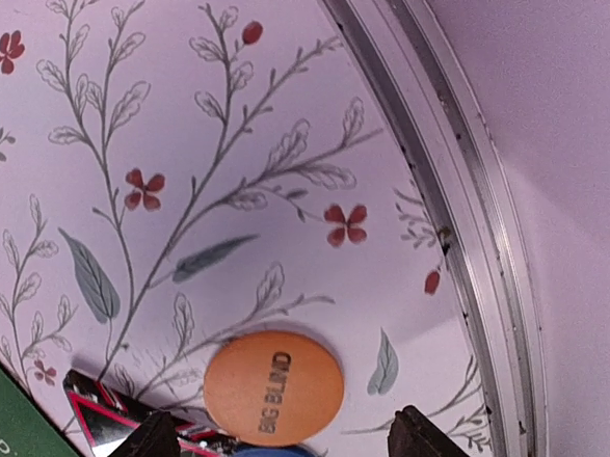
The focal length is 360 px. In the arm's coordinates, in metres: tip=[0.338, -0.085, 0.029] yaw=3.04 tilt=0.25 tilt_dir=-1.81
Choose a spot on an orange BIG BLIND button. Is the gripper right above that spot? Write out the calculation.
Orange BIG BLIND button: at (273, 384)
Where the gripper would land: (281, 390)
Gap right in the picture ≈ -0.002 m
Gap up in the picture ≈ 0.002 m
Picture right, in the arm's axes = (cos(yaw), sin(yaw)) = (cos(3.04), sin(3.04)) = (-0.995, 0.101)
Picture up, in the arm's axes = (-sin(yaw), cos(yaw)) = (-0.101, -0.995)
Move = gap right × picture right + gap up × picture up = -0.002 × (-0.995, 0.101) + 0.002 × (-0.101, -0.995) = (0.002, -0.002) m
New position = tip + move = (0.338, -0.085) + (0.002, -0.002) = (0.340, -0.087) m
Distance to move = √(0.002² + (-0.002)²) = 0.003 m
Lined up (within 0.02 m)? 0.003 < 0.02, so yes
